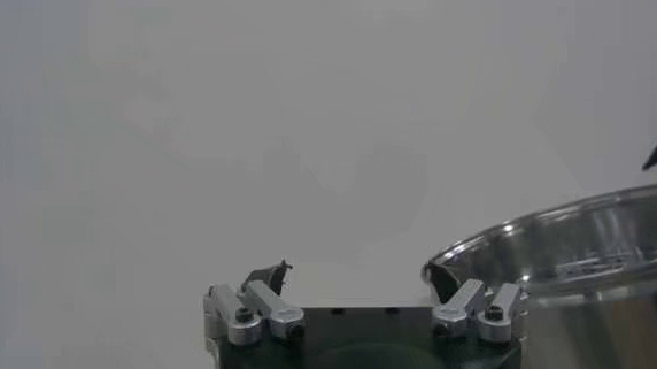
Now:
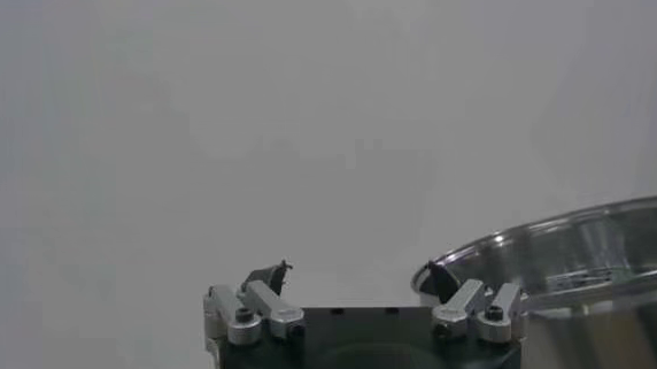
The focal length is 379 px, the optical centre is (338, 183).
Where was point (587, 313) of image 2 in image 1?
[601, 299]
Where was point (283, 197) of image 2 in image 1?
[289, 191]
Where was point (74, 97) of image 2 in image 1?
[79, 95]
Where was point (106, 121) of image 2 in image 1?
[112, 119]
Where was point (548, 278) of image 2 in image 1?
[558, 267]
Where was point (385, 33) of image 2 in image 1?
[389, 24]
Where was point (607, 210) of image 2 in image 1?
[618, 198]
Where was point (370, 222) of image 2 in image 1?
[377, 214]
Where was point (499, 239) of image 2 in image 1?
[508, 228]
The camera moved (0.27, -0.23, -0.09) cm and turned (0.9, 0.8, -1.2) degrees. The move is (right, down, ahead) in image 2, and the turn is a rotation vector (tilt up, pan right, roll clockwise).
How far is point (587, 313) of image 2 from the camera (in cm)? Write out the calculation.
Match in image 1: (601, 299)
Lens distortion: small
Without the rotation = (601, 299) rotated by (-0.9, -0.8, 1.2) degrees = (592, 310)
Parallax in x = 592 − 587 = 5 px, too small to triangulate
Estimated depth ≈ 23.3 cm
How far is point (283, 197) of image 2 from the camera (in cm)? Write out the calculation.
Match in image 1: (289, 191)
Lens distortion: small
Without the rotation = (289, 191) rotated by (-0.9, -0.8, 1.2) degrees = (283, 196)
Parallax in y = 196 − 197 = -1 px, too small to triangulate
Estimated depth ≈ 65.5 cm
